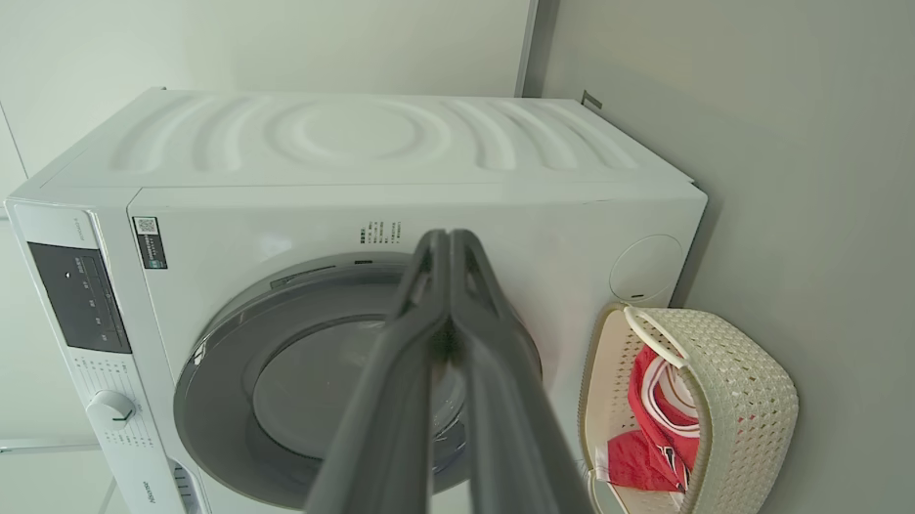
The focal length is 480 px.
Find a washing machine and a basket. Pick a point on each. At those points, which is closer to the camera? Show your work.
Washing machine: pixel (221, 224), depth ≈ 52.0 cm
Basket: pixel (738, 380), depth ≈ 47.0 cm
Depths: 47.0 < 52.0
Answer: basket
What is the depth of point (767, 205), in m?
0.510
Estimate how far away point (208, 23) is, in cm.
97.8
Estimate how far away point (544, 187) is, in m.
0.566
